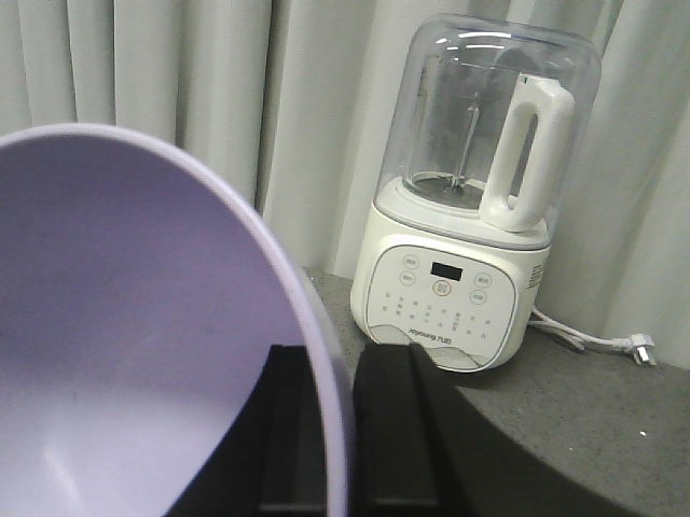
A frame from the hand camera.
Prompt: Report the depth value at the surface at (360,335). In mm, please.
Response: approx. 639mm

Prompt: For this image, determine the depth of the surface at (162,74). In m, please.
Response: approx. 0.752m

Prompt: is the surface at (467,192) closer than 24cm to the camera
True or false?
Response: false

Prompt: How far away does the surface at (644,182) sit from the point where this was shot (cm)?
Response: approx. 65.0cm

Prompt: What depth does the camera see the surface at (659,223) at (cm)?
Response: approx. 66.1cm

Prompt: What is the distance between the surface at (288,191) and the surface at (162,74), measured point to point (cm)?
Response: approx. 23.9cm

